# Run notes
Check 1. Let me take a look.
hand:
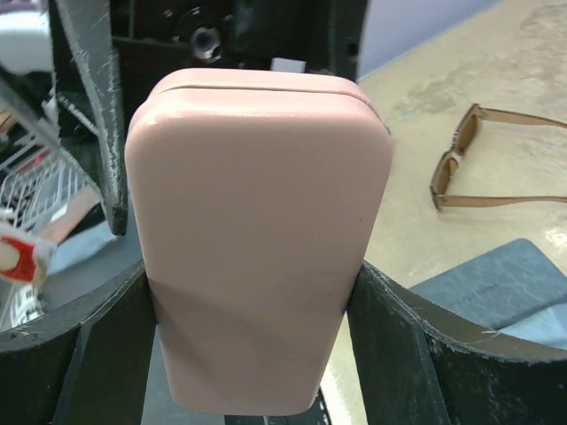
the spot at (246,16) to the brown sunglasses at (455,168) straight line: 379 mm
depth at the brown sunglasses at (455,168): 481 mm
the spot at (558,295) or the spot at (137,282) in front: The spot at (137,282)
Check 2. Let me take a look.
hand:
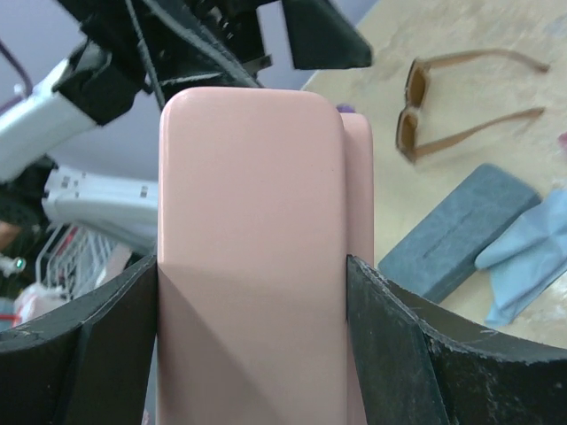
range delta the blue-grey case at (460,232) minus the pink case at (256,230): 257 mm
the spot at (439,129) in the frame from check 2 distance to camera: 508 mm
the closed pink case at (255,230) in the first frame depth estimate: 107 mm
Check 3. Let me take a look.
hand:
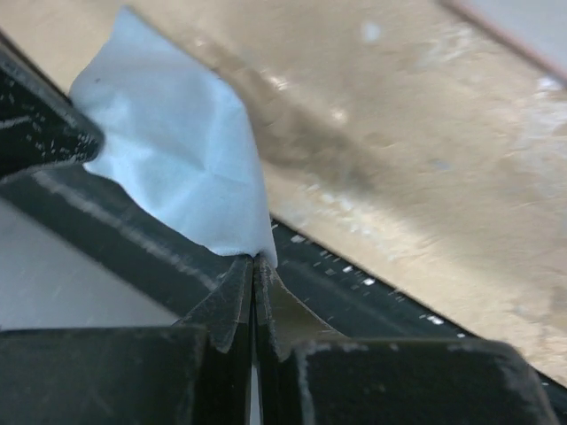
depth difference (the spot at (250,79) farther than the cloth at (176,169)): 56 mm
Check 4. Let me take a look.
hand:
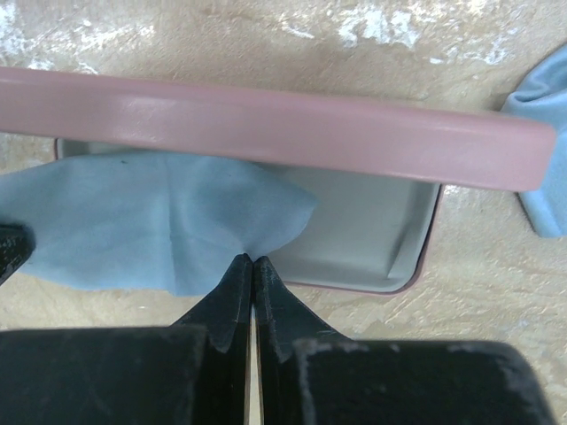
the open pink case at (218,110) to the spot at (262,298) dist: 48 mm
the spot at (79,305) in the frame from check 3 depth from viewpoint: 312 mm
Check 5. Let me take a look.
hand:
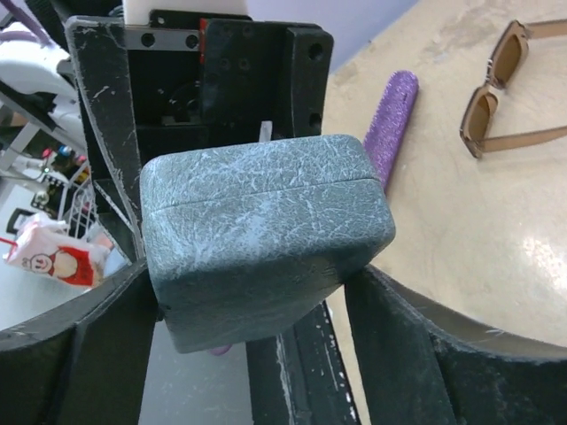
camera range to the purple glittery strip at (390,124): 461 mm
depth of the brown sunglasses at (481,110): 389 mm
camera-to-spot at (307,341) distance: 402 mm
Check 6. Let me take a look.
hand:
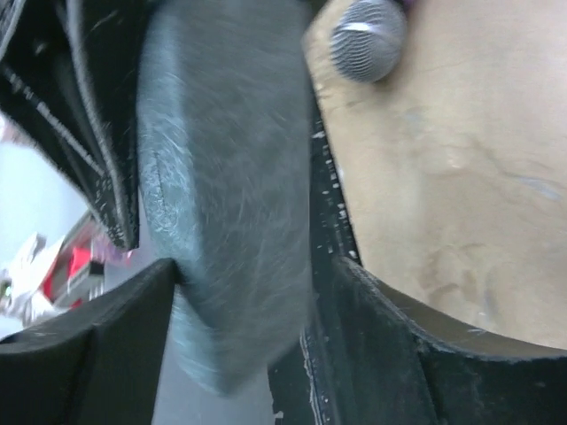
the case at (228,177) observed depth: 129 mm
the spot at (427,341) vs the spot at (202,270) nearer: The spot at (427,341)
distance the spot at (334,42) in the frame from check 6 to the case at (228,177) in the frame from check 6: 195 mm
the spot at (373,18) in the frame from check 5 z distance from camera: 674 mm
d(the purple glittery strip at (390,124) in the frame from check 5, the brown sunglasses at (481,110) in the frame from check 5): 99 mm
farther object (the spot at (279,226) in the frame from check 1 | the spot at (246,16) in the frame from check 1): The spot at (246,16) in the frame from check 1
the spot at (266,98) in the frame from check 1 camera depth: 93 mm
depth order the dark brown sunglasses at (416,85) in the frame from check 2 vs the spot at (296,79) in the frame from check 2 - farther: The spot at (296,79) in the frame from check 2
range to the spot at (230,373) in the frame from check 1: 147 mm
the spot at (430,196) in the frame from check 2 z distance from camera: 475 mm
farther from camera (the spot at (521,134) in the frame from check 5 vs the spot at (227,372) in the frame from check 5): The spot at (227,372) in the frame from check 5
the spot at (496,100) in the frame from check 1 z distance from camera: 540 mm
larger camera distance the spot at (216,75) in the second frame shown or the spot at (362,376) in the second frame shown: The spot at (216,75) in the second frame shown
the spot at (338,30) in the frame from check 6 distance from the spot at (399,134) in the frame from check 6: 86 mm
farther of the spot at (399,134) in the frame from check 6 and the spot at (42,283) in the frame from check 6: The spot at (42,283) in the frame from check 6
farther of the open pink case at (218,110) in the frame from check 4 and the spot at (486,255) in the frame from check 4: The spot at (486,255) in the frame from check 4
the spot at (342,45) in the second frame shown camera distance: 262 mm
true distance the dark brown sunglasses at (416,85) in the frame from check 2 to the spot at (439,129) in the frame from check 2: 72 mm
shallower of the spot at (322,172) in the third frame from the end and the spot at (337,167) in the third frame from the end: The spot at (337,167) in the third frame from the end
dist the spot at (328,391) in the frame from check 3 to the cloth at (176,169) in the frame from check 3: 125 mm
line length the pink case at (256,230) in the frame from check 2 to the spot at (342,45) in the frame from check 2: 179 mm
